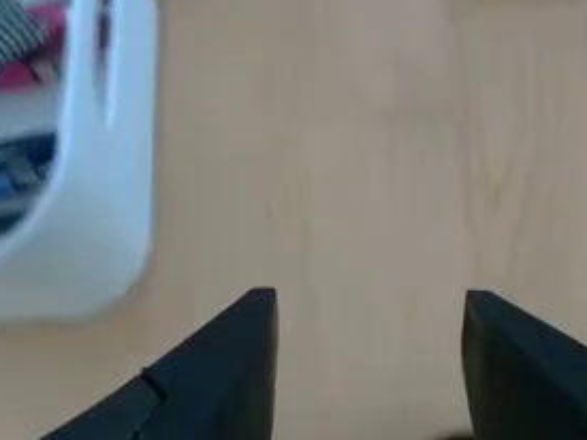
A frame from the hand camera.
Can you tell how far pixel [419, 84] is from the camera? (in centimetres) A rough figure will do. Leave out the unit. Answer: 22
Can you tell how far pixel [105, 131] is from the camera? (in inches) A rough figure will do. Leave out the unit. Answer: 6
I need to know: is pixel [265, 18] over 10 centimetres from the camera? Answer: Yes
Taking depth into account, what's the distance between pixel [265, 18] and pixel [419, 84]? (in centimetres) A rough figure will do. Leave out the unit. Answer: 6
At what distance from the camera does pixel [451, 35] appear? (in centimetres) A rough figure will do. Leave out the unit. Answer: 22
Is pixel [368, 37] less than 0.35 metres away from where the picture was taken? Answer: Yes
